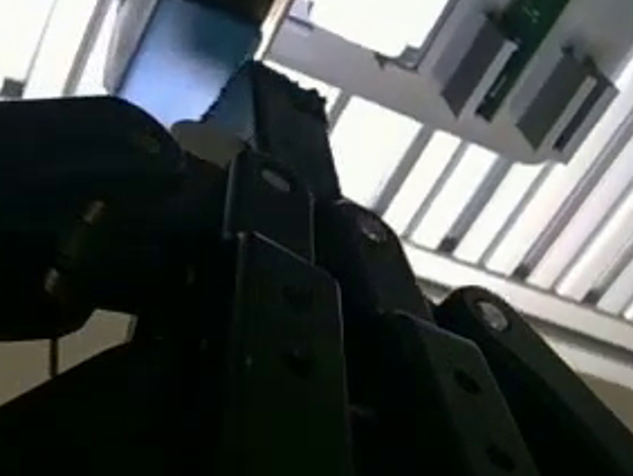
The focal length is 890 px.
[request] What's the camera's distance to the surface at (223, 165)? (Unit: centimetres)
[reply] 12.1 centimetres
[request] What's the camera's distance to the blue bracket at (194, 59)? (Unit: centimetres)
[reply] 16.5 centimetres
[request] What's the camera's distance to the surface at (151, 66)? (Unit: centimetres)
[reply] 16.4 centimetres
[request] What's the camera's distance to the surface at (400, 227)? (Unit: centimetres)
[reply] 39.2 centimetres
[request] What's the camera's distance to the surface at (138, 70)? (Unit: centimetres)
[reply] 16.4 centimetres
